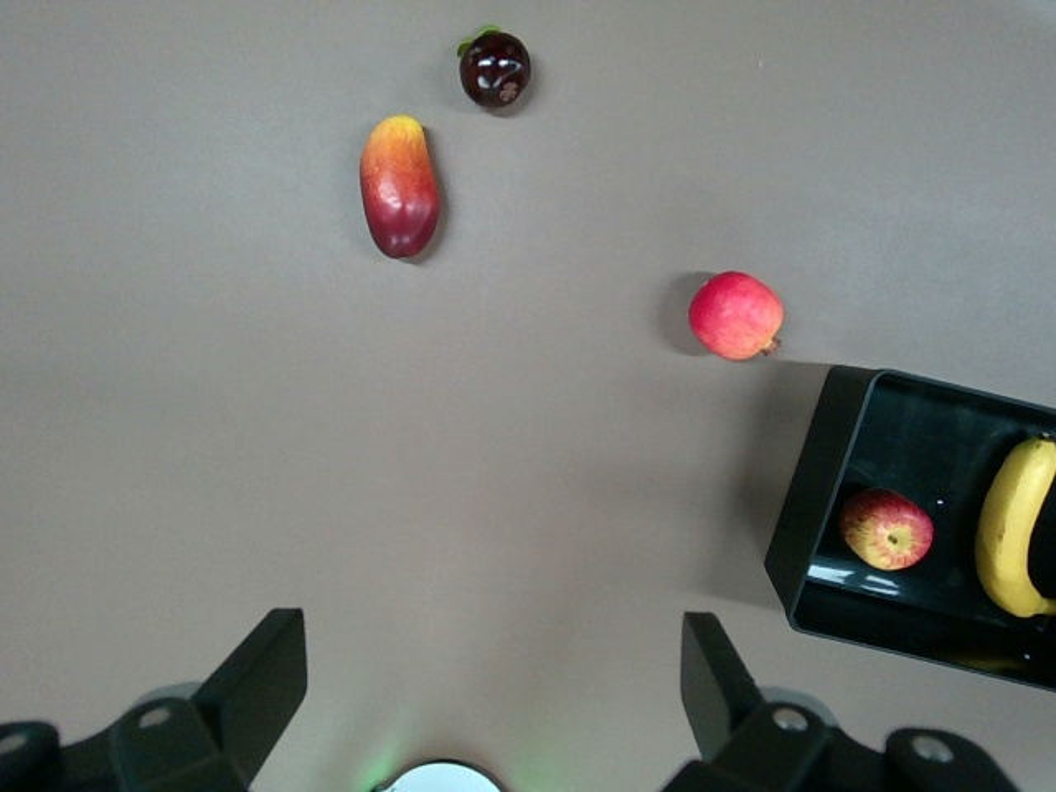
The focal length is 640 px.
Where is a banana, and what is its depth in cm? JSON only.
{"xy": [1015, 525], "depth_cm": 60.2}
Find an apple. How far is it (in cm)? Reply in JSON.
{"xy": [886, 528], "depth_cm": 58.4}
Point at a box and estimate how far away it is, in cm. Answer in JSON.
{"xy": [812, 513], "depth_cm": 57.1}
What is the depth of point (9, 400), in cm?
65.4
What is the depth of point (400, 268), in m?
0.614
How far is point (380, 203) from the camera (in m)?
0.550
